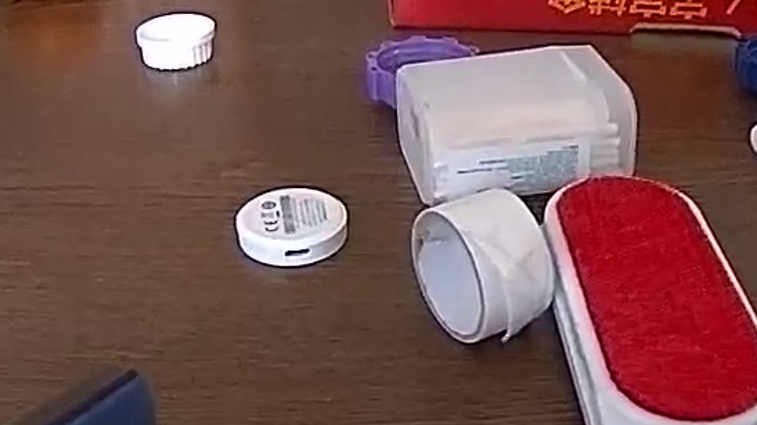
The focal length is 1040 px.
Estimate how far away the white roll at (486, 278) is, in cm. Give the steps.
Actual size ≈ 4.5 cm
Edges: (462, 197), (504, 337)
Size in the image = √((504 − 462)² + (337 − 197)²) = 146 px
Depth = focal length × actual size / size in the image = 1040 × 4.5 / 146 = 32.1 cm
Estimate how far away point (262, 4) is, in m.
0.595
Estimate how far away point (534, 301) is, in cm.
31.1
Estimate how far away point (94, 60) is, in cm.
51.9
